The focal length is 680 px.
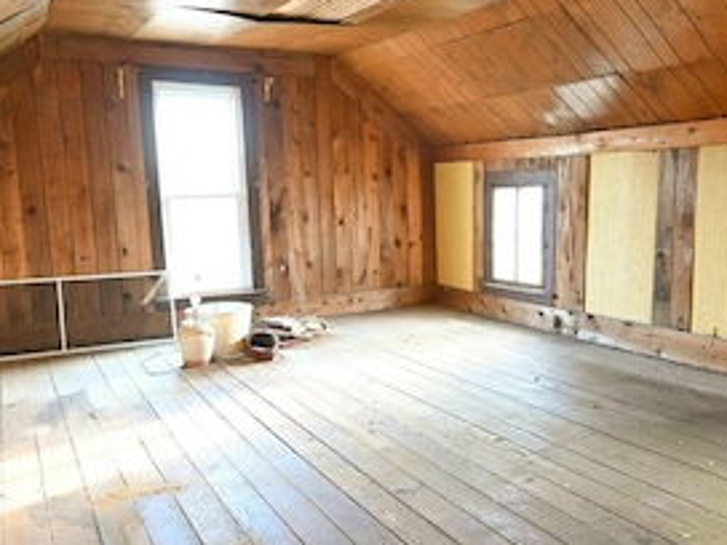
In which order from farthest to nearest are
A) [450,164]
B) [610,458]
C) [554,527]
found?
[450,164] > [610,458] > [554,527]

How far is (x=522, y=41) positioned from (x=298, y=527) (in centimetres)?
321

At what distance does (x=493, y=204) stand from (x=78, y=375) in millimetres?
3505

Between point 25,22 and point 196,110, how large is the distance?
1664mm

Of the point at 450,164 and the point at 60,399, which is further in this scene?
the point at 450,164

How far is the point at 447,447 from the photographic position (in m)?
2.95

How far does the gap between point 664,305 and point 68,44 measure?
14.7 feet

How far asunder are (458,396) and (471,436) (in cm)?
61

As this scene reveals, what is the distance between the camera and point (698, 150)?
408cm

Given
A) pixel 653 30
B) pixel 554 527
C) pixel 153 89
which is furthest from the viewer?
pixel 153 89

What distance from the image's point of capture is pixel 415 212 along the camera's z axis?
646 centimetres

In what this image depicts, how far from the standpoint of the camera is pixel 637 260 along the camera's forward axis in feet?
14.9

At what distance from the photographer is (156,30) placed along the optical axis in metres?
4.75

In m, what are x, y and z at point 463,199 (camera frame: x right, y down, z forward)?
(0.93, -0.66, 6.10)

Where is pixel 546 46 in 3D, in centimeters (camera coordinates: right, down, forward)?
(113, -138, 409)

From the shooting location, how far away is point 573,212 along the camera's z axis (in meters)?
5.02

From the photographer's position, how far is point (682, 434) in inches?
119

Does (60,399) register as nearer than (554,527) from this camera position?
No

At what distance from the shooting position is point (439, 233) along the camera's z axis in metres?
6.49

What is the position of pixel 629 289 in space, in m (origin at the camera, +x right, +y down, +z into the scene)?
(1.87, 0.12, 4.60)

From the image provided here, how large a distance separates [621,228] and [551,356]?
1027 mm

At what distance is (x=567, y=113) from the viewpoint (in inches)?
187

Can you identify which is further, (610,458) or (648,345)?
(648,345)
